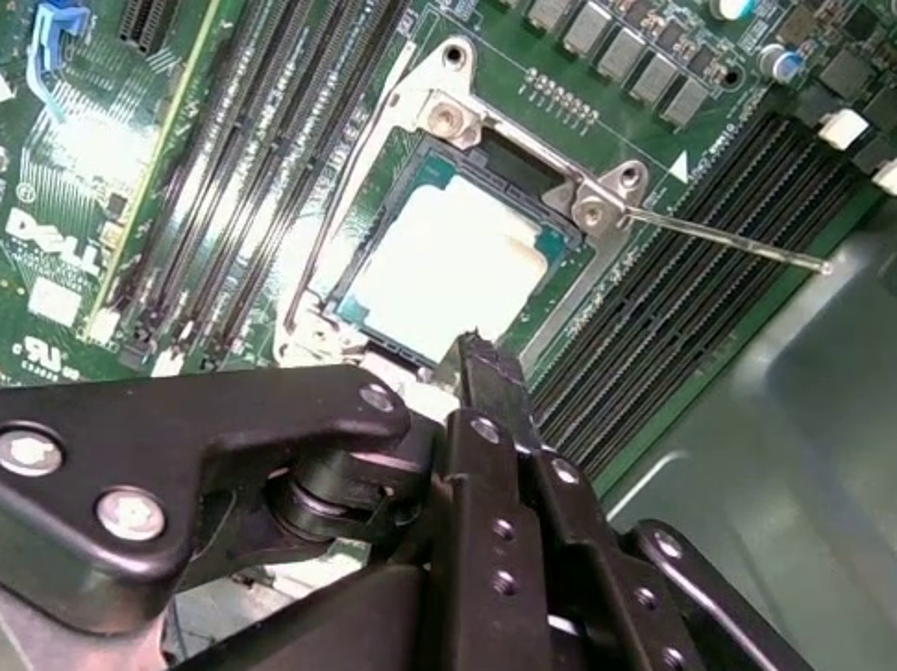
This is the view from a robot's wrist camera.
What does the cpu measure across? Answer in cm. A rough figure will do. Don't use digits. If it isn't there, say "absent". Four centimetres
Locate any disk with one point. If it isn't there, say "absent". absent
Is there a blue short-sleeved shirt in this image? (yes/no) No
